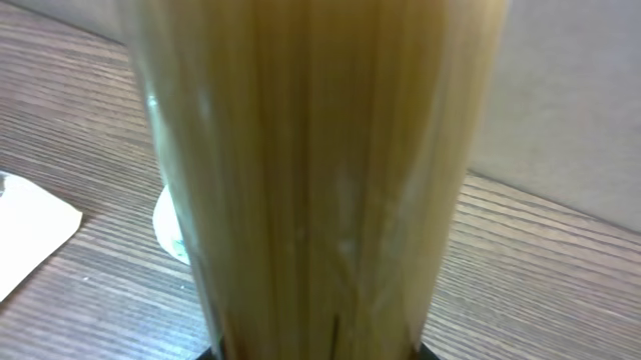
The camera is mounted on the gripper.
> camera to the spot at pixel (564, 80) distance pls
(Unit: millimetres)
201
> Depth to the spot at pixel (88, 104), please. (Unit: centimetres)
25
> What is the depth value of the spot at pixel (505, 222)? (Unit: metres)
0.28
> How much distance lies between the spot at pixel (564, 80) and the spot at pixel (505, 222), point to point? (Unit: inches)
5
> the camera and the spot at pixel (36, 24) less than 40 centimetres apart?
yes
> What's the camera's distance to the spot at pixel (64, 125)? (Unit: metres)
0.24
